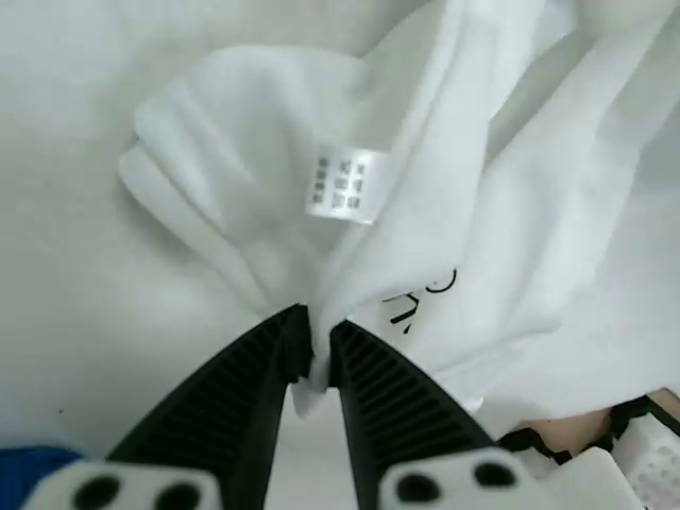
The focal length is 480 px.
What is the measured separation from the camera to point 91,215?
0.16 metres

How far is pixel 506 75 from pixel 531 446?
0.17m

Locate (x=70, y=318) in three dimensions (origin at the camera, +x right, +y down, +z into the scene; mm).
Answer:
(-101, 24, 181)

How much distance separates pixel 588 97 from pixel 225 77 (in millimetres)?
110

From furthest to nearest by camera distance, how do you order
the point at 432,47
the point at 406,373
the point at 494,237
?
the point at 494,237 → the point at 432,47 → the point at 406,373

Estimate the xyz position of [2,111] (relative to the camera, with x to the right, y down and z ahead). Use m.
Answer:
(-0.102, -0.044, 0.145)

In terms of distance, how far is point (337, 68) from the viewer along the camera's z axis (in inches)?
5.56

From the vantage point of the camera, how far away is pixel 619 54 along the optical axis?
0.15m

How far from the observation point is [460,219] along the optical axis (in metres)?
0.14

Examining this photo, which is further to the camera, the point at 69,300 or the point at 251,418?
the point at 69,300

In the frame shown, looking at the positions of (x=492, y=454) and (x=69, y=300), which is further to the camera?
(x=69, y=300)

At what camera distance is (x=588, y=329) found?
0.20m

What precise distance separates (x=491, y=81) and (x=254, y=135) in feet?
0.24

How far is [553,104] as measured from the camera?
150 mm

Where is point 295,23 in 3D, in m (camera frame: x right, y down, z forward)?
(-0.013, -0.067, 0.139)

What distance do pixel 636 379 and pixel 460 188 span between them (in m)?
0.14

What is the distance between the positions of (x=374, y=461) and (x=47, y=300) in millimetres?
147

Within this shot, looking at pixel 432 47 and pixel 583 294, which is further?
pixel 583 294

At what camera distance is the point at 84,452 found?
213 millimetres

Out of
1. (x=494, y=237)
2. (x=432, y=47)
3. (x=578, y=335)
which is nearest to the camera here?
(x=432, y=47)

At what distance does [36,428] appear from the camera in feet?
0.67

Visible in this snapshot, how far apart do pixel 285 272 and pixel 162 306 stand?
5.4 cm

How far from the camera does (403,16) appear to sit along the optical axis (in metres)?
0.14
